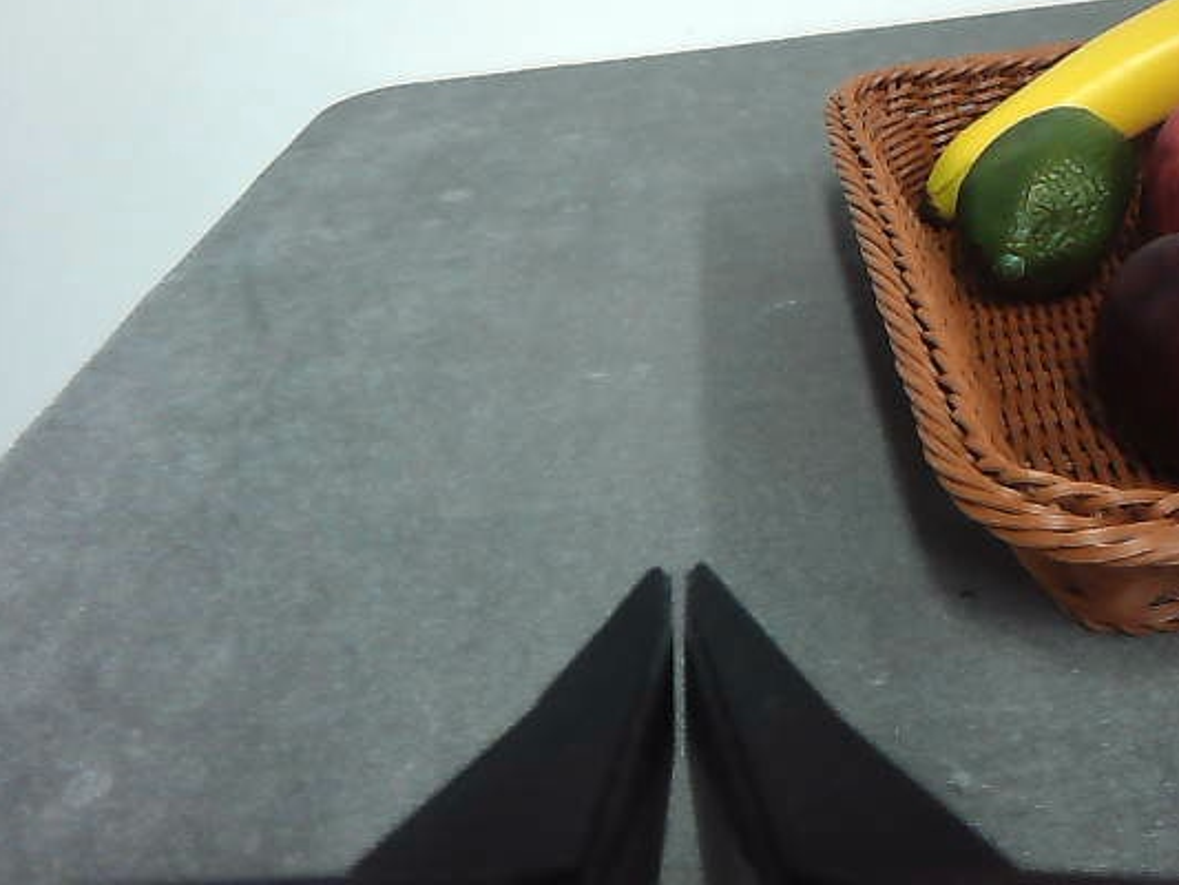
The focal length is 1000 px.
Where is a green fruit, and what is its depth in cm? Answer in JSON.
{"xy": [1045, 198], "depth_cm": 33.4}
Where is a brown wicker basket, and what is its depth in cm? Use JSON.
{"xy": [1138, 552], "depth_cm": 19.9}
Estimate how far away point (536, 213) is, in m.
0.509
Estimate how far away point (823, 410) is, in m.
0.341
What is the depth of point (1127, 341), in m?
0.275
